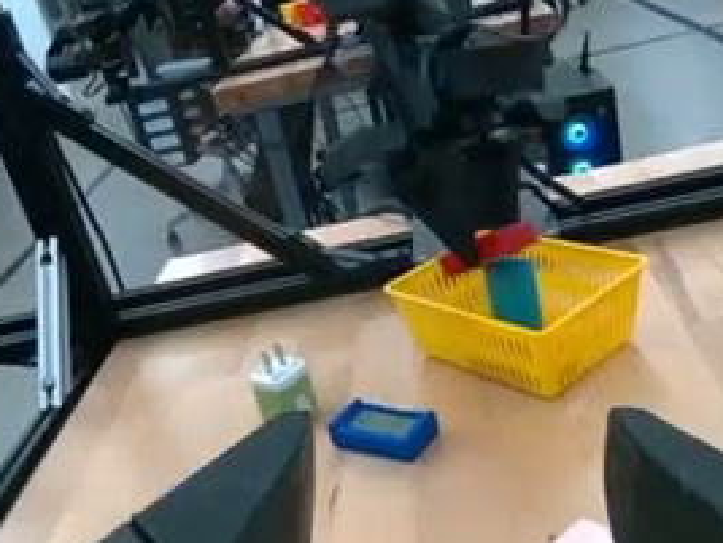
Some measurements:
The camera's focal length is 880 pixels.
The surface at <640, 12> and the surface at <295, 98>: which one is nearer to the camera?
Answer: the surface at <295, 98>
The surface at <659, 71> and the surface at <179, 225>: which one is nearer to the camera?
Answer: the surface at <179, 225>
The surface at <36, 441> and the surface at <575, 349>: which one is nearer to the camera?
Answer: the surface at <575, 349>
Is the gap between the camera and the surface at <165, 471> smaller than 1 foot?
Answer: nope
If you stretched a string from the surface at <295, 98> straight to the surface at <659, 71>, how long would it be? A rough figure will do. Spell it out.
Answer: nine feet
